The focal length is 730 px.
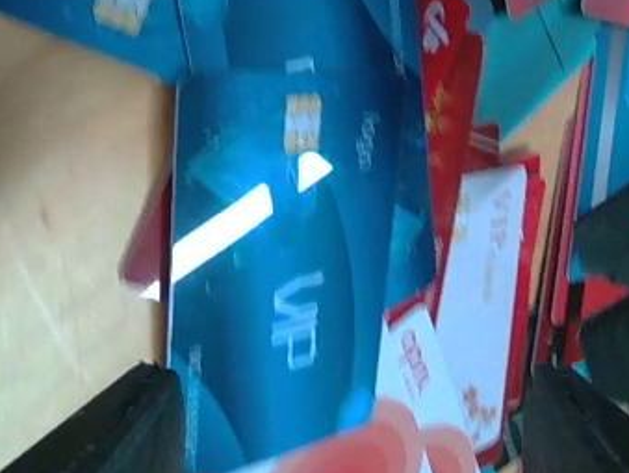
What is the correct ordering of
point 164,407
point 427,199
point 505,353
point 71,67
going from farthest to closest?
point 505,353
point 427,199
point 71,67
point 164,407

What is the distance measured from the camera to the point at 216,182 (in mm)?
136

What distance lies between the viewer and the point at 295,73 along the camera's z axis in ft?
0.454

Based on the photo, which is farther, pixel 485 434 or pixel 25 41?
pixel 485 434

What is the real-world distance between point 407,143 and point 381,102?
0.044 feet

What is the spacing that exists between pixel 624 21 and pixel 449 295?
0.111 metres

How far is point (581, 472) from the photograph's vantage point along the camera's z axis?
0.080 m

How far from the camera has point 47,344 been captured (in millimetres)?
129

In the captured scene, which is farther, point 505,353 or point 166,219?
point 505,353

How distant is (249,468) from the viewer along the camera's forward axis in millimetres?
163

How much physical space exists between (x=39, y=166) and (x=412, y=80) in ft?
0.262

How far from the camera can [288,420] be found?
166 mm

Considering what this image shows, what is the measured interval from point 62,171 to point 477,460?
0.157 m

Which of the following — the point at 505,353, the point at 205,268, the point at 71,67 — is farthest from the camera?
the point at 505,353

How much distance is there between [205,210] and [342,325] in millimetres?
47

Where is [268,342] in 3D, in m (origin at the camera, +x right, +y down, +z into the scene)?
(-0.009, 0.021, 0.155)

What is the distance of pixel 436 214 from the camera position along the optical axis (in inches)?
7.01

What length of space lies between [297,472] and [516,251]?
0.085m

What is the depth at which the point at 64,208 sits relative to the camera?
12.3 centimetres

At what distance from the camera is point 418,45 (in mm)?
156

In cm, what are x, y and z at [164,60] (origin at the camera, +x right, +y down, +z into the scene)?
(-2.6, -3.1, 12.4)

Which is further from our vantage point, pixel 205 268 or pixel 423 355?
pixel 423 355

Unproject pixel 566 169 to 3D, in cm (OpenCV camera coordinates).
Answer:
(8.0, -2.1, 22.6)
